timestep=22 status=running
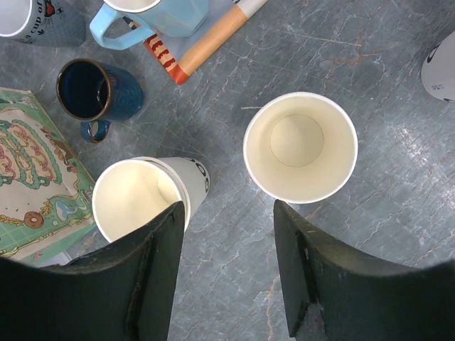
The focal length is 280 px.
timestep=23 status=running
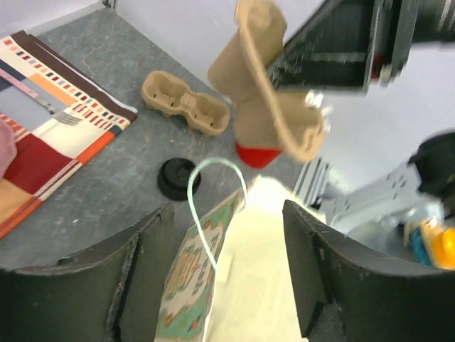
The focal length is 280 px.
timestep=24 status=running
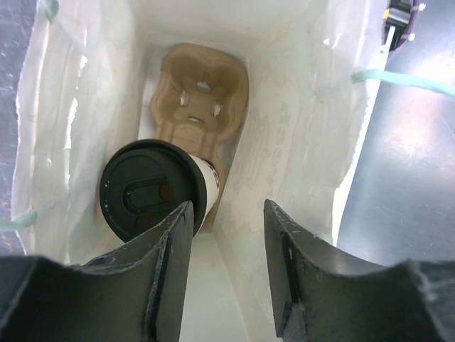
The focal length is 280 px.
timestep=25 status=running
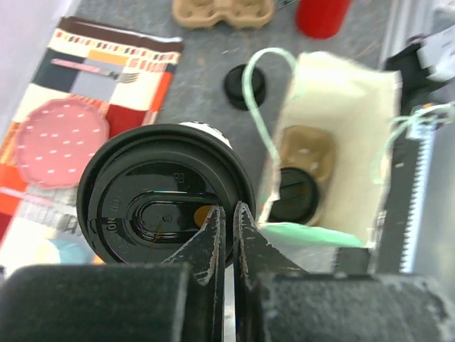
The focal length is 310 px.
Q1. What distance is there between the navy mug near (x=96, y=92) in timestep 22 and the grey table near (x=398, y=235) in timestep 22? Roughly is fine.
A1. They're about 40 centimeters apart.

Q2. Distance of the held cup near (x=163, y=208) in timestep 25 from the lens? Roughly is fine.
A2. It's roughly 15 centimeters from the lens.

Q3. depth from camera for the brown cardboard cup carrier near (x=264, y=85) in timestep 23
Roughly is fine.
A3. Depth: 14 centimeters.

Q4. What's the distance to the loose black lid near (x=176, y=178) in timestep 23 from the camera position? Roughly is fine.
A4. Roughly 57 centimeters from the viewpoint.

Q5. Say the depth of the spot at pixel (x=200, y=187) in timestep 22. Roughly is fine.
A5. The camera is 30 centimeters from the spot at pixel (x=200, y=187) in timestep 22.

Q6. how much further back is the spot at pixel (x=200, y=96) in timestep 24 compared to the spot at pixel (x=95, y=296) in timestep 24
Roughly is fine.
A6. Just about 31 centimeters.

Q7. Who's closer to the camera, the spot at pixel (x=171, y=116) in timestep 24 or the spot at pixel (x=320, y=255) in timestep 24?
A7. The spot at pixel (x=320, y=255) in timestep 24, by the look of it.

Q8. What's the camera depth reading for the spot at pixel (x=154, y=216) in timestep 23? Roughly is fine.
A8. That's 12 centimeters.

